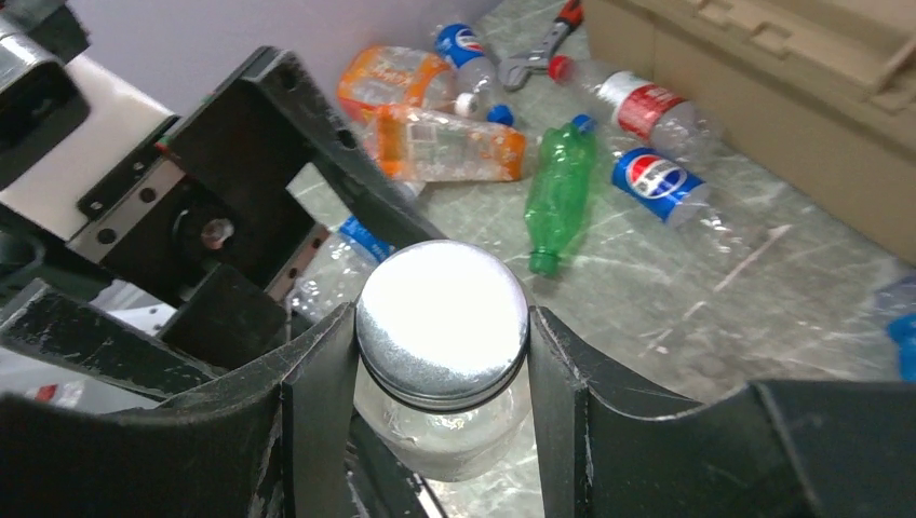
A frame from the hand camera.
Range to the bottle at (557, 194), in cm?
Roughly 48.1 centimetres.
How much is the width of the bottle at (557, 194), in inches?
Roughly 2.4 inches.
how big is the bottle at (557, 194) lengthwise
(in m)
Roughly 0.164 metres.
